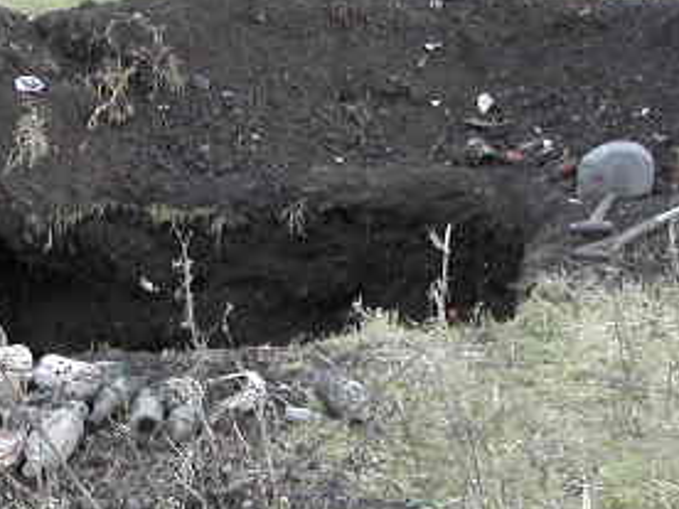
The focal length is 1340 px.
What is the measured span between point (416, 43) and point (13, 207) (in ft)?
8.25

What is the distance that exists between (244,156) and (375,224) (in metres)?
0.84

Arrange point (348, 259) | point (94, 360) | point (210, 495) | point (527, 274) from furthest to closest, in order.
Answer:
point (348, 259)
point (527, 274)
point (94, 360)
point (210, 495)

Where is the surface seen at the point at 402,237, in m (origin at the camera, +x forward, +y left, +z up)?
(6.90, -0.31, 0.09)

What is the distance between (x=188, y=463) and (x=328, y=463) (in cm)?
44

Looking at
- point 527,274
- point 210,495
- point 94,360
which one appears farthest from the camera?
point 527,274

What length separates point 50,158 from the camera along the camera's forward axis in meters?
7.03

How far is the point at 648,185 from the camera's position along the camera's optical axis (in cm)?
616

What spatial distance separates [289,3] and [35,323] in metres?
2.41

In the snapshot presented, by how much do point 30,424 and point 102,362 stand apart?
66 cm

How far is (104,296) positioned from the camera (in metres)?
7.06

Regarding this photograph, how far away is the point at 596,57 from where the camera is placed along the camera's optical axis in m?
7.47

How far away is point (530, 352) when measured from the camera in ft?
15.5

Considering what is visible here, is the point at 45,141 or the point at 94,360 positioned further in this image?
the point at 45,141

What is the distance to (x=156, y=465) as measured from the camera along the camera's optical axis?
12.7ft

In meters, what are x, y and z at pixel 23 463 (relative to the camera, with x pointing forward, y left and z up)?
(3.86, 0.93, -0.62)

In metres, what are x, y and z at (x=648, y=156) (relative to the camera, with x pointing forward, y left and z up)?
(6.16, -1.35, 0.44)

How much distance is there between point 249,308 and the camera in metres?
7.01

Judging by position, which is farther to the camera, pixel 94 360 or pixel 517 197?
pixel 517 197

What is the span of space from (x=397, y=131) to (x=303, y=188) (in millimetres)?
689

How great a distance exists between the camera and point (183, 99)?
7.43 metres

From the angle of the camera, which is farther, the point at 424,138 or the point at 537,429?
the point at 424,138

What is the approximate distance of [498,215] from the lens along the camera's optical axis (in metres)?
6.68
